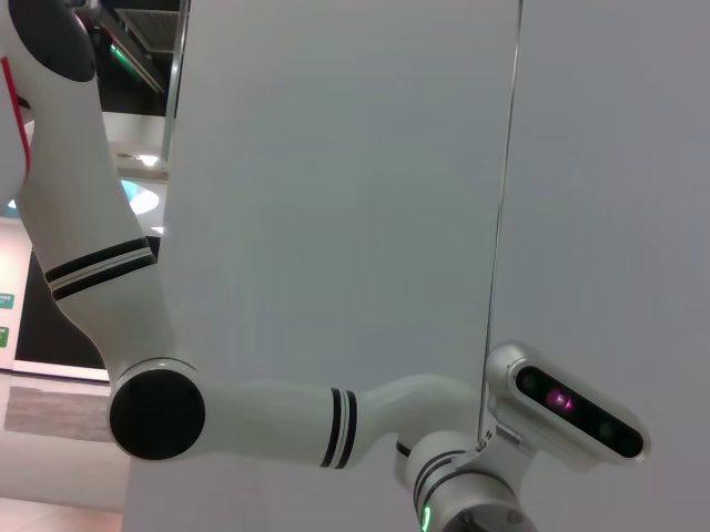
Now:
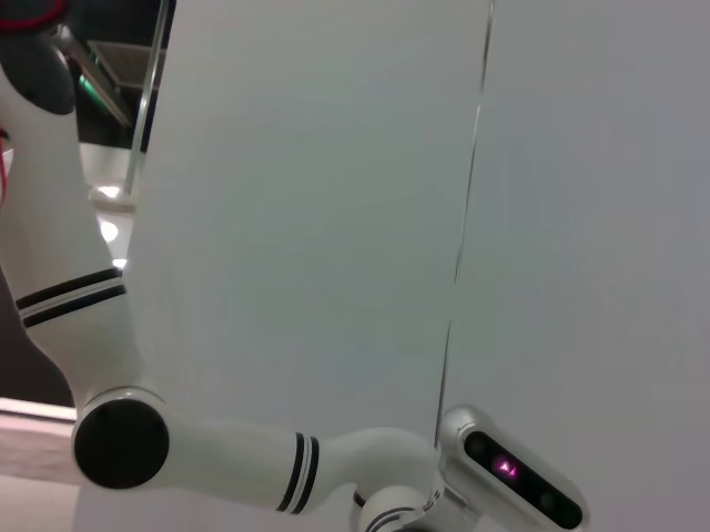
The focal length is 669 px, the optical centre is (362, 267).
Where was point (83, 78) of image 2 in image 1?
[114, 46]
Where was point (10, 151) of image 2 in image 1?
[31, 122]
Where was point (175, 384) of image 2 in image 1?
[217, 347]
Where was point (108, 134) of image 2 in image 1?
[141, 102]
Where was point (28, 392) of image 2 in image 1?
[81, 359]
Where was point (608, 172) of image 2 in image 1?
[656, 112]
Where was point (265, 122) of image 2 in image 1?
[294, 78]
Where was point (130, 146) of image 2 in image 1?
[164, 113]
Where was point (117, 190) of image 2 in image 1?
[154, 158]
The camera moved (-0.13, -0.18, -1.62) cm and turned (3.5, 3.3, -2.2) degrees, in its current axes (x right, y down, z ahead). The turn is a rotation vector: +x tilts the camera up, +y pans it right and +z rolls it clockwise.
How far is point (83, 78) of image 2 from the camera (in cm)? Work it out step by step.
In image 1: (114, 46)
Lens distortion: small
Corrected for the turn = (114, 46) rotated by (-3.5, -3.3, 2.2) degrees = (82, 76)
Parallax in y = 76 - 78 = -2 px, too small to triangulate
Estimated depth ≈ 485.1 cm
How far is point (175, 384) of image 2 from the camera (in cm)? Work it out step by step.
In image 1: (217, 347)
Lens distortion: small
Corrected for the turn = (217, 347) rotated by (-3.5, -3.3, 2.2) degrees = (171, 384)
Parallax in x = 171 - 175 = -4 px, too small to triangulate
Estimated depth ≈ 80.6 cm
